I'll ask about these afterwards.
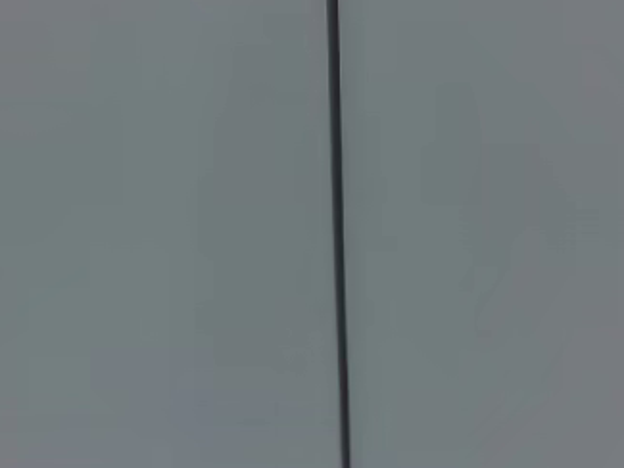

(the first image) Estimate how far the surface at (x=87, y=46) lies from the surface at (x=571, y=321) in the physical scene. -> 18.8 cm
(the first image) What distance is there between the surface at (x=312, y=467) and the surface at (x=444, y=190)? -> 11.9 cm
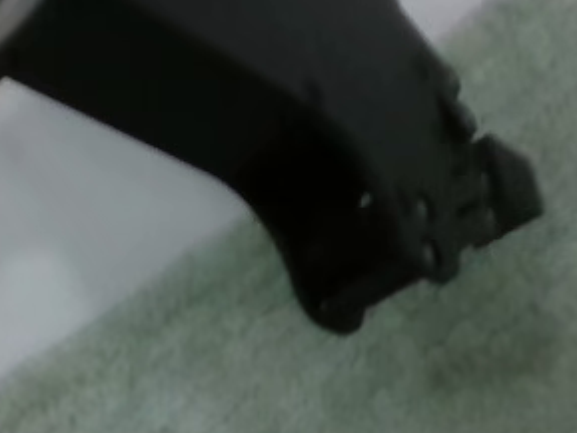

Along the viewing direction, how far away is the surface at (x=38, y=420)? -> 28.6 cm
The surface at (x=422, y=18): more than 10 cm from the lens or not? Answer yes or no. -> yes
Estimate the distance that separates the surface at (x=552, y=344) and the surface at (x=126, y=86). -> 13.4 cm
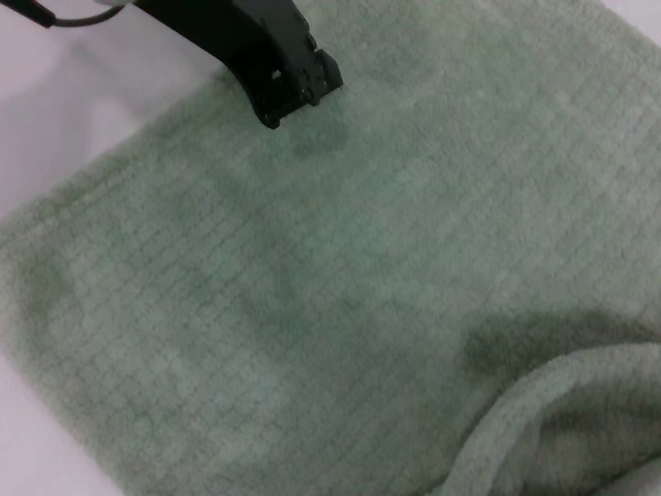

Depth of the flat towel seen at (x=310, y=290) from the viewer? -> 31.6 cm
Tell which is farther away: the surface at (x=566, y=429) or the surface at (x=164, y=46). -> the surface at (x=164, y=46)
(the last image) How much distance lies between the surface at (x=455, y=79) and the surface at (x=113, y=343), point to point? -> 23.4 cm
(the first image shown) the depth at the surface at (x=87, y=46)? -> 39.7 cm
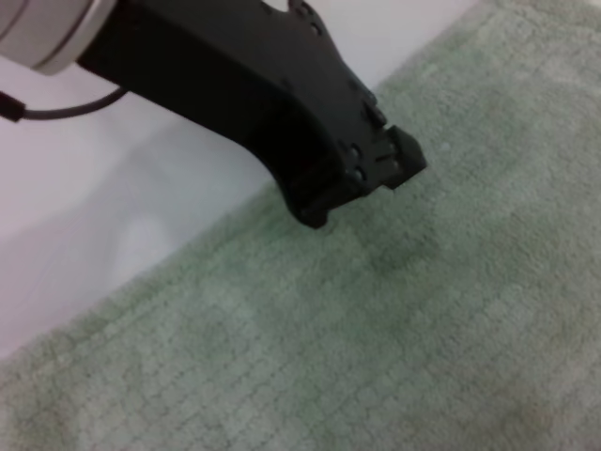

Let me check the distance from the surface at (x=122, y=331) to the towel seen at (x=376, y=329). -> 11.1 cm
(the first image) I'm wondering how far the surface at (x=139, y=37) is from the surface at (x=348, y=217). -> 9.4 cm
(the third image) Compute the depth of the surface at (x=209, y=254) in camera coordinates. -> 31.9 cm
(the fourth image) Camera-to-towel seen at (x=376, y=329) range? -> 23.6 cm
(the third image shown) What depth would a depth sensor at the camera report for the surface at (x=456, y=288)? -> 32.2 cm
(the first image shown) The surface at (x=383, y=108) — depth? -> 38.1 cm
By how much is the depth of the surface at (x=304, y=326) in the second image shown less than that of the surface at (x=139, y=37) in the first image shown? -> 10.0 cm
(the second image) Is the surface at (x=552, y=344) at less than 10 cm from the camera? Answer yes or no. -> no
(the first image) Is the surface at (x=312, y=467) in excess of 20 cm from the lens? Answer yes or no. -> yes
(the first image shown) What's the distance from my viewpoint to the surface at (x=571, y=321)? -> 39.6 cm
